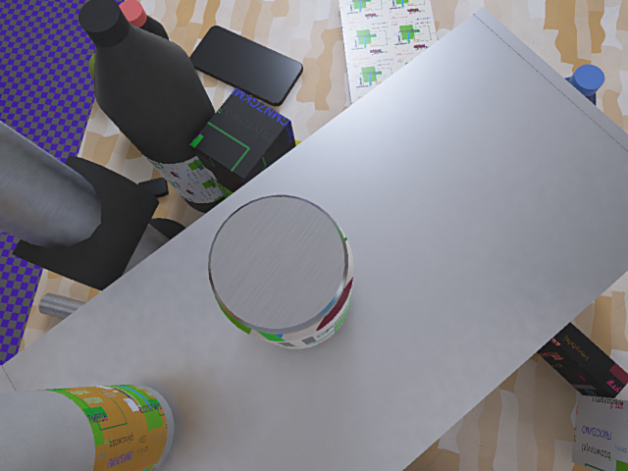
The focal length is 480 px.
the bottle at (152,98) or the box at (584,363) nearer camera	The bottle
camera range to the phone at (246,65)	67.3 cm
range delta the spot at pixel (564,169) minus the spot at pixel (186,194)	-17.1 cm
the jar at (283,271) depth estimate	25.8 cm
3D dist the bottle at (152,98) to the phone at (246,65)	31.7 cm
